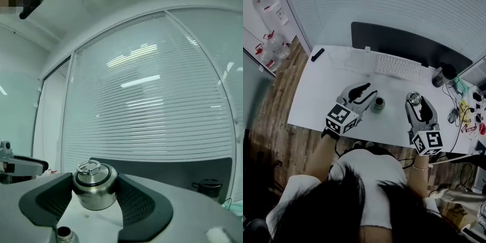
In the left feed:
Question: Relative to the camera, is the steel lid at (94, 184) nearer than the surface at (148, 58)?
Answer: Yes.

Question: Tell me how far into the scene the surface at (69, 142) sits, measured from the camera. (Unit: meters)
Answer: 0.673 m.

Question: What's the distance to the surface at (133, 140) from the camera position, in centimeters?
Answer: 50.3 cm.

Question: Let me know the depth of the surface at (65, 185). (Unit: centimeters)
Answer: 6.3 cm.

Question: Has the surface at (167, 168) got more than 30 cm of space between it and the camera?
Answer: Yes.

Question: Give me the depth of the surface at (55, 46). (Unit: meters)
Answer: 1.449 m.

